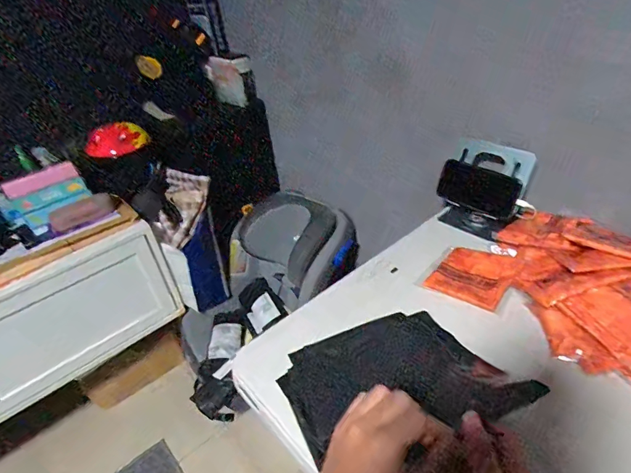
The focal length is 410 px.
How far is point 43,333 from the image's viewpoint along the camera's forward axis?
3.629 ft

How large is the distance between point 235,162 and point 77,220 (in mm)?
477

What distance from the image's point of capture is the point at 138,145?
124.1cm

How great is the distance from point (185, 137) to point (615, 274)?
116.3 cm

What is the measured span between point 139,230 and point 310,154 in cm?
60.8

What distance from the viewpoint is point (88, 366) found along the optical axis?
1.209 meters

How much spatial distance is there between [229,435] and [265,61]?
1214 mm

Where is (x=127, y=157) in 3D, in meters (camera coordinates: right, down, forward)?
(-0.552, -0.233, 1.197)

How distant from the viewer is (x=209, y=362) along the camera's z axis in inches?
49.82

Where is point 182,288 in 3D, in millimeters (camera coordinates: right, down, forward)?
(-427, 167, 1308)

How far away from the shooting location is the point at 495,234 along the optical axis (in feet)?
2.405

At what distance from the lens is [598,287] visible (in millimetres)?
562

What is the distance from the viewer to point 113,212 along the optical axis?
3.845 ft

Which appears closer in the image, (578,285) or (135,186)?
(578,285)

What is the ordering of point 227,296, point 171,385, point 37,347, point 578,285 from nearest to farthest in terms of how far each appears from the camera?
1. point 578,285
2. point 37,347
3. point 227,296
4. point 171,385

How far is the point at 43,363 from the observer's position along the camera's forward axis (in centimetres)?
113.0

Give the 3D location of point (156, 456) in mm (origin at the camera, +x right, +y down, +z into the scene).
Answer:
(-466, 645, 1194)

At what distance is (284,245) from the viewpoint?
1.432 metres

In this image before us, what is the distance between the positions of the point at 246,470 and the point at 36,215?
3.388 feet

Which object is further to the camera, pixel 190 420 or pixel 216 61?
pixel 190 420

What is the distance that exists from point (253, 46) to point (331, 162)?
45.1cm

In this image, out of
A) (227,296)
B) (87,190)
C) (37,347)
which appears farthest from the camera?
(227,296)
